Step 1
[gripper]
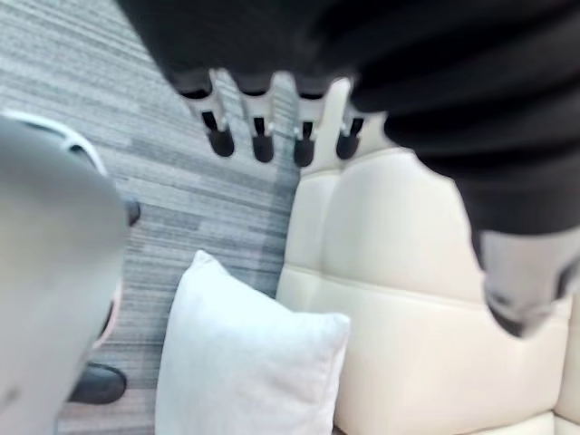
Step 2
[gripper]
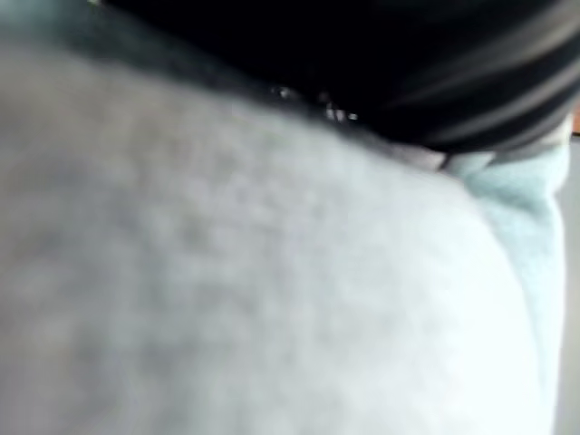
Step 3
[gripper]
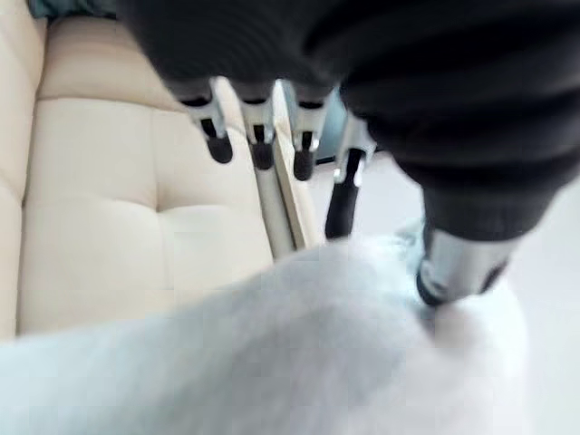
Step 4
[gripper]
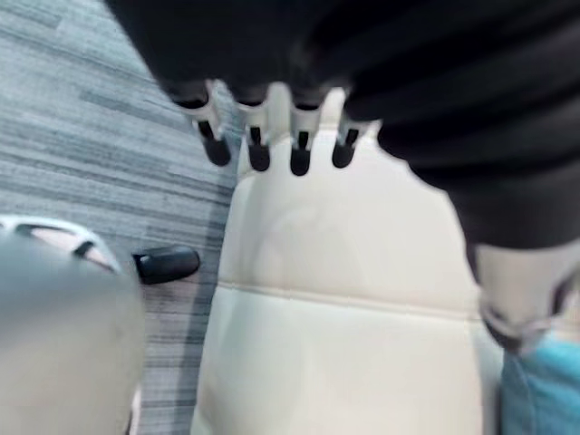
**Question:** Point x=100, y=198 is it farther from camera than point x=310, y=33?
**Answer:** yes

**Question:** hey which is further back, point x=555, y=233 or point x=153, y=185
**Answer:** point x=153, y=185

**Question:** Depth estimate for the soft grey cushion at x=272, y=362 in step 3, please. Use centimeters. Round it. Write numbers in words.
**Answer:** ten centimetres

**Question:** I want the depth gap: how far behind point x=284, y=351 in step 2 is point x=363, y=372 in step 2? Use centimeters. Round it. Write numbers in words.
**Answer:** two centimetres

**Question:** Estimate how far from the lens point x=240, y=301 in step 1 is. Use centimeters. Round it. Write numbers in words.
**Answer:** forty centimetres

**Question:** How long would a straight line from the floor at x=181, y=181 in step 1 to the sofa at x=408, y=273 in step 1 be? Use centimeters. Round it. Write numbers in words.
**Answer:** forty-six centimetres

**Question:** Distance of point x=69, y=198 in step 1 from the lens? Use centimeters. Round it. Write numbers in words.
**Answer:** seventeen centimetres

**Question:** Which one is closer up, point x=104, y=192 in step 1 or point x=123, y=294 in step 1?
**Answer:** point x=104, y=192 in step 1

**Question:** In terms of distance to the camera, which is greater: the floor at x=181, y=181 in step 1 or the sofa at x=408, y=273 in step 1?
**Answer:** the floor

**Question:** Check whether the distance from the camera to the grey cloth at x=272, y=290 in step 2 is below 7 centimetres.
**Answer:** yes

